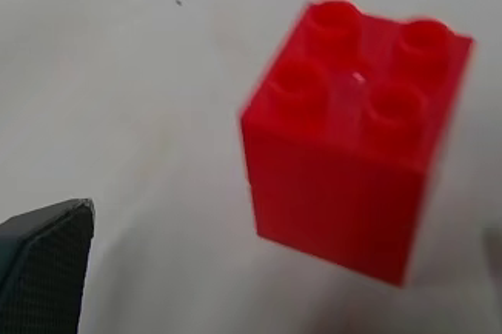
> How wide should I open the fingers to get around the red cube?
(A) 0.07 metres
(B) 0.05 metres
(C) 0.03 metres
C
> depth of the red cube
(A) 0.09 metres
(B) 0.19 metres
A
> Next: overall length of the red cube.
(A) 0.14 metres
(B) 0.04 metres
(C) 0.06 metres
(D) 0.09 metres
B
